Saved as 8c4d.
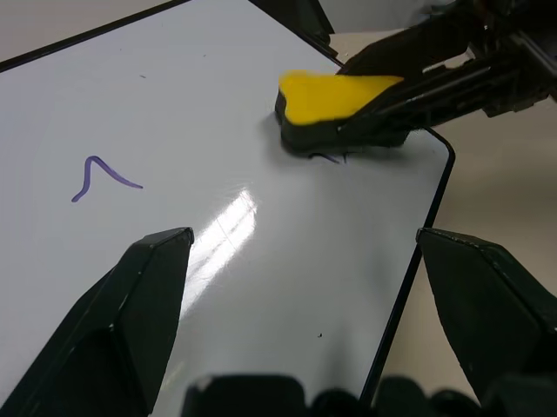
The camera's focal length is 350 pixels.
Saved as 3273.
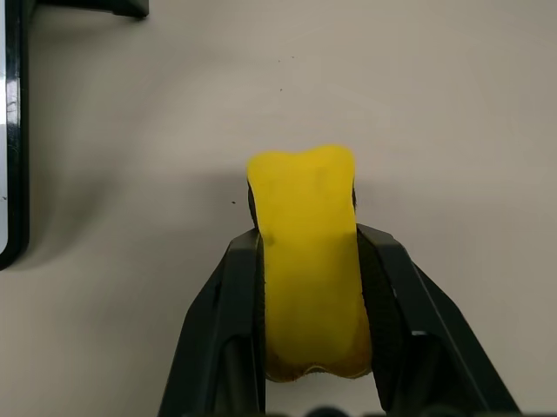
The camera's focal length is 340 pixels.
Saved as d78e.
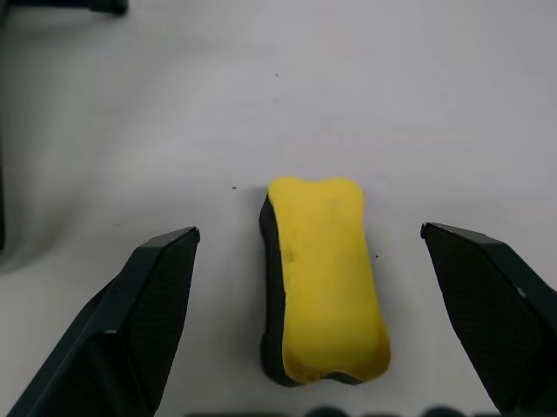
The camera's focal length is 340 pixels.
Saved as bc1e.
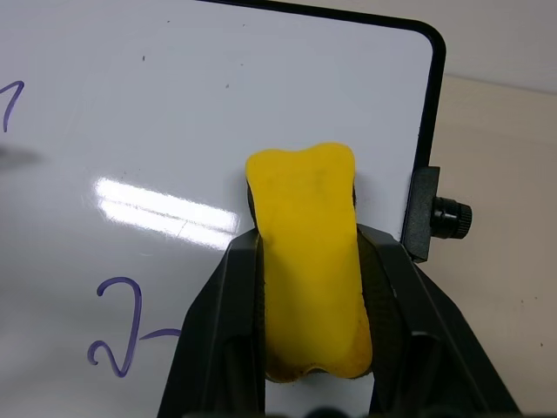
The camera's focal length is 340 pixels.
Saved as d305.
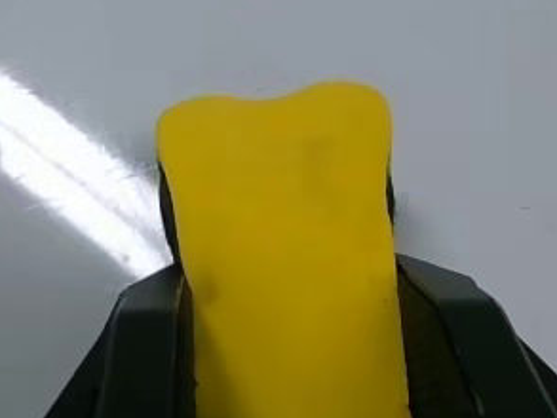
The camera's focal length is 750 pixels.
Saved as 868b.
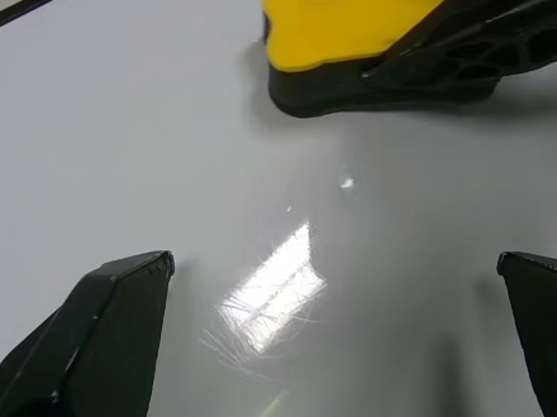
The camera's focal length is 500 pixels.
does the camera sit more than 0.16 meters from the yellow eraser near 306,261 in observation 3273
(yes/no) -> No
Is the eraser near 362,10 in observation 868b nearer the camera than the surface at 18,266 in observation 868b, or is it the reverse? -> The nearer one is the surface at 18,266 in observation 868b.
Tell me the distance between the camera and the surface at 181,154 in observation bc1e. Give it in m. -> Its depth is about 0.129 meters.
